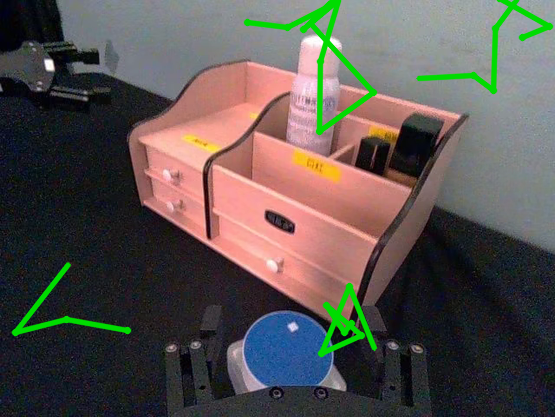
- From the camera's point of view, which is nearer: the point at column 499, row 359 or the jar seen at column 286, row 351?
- the jar seen at column 286, row 351
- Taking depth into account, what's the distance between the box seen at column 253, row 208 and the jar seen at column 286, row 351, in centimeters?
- approx. 13cm
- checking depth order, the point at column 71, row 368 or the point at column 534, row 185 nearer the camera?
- the point at column 71, row 368
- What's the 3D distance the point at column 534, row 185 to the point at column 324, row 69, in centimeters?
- approx. 28cm
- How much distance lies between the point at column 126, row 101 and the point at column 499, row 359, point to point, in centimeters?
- approx. 72cm
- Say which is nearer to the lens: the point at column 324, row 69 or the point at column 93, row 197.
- the point at column 324, row 69
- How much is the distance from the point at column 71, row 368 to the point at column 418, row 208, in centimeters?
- approx. 29cm
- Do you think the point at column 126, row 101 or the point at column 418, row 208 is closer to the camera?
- the point at column 418, row 208
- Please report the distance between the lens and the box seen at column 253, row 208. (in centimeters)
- approx. 29cm
